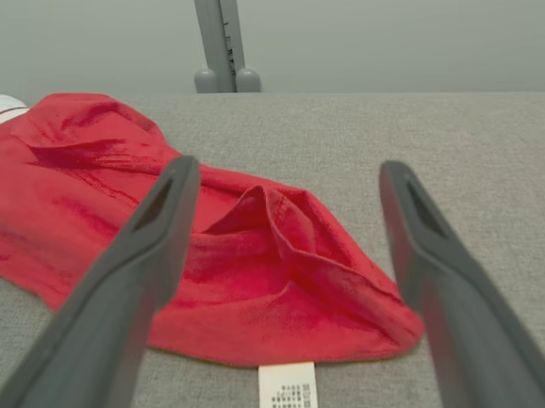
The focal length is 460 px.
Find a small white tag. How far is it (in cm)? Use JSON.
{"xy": [286, 379], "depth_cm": 20.3}
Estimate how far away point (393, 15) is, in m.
0.659
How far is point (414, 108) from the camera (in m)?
0.396
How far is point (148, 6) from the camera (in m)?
0.700
